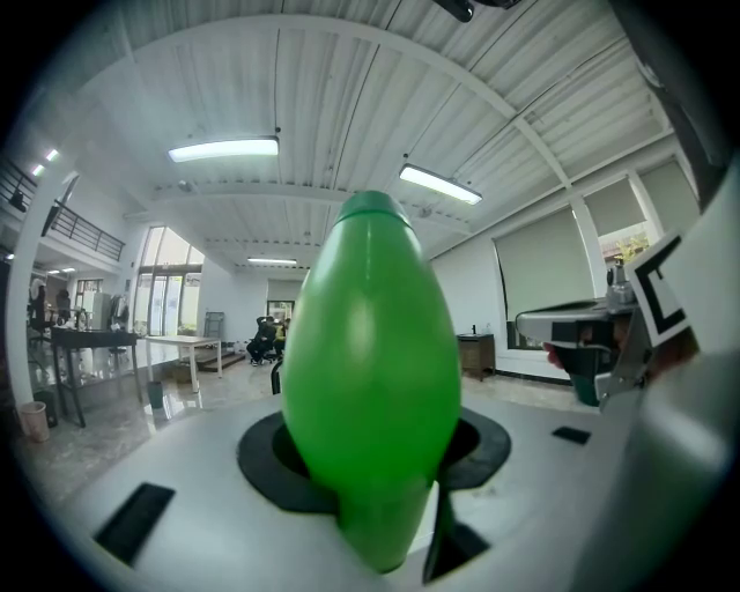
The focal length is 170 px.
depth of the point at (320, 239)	3.9 metres
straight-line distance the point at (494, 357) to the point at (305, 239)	4.8 metres
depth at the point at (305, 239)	3.8 metres
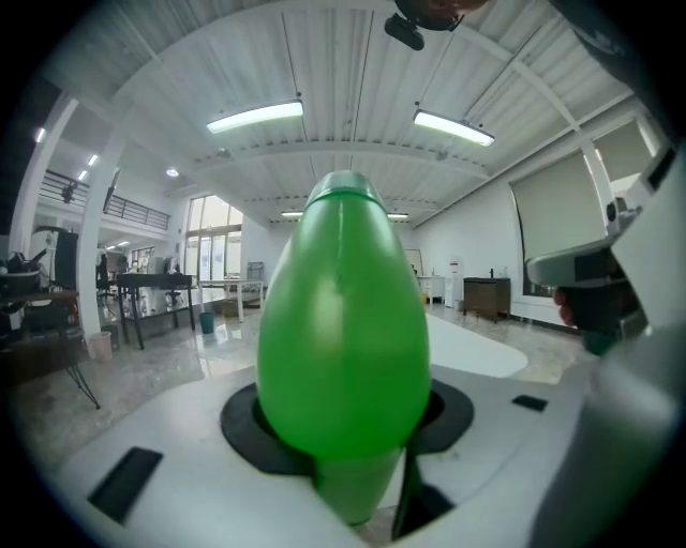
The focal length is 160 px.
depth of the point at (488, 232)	2.9 metres
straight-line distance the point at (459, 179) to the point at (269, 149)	3.9 metres
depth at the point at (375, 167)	2.9 metres
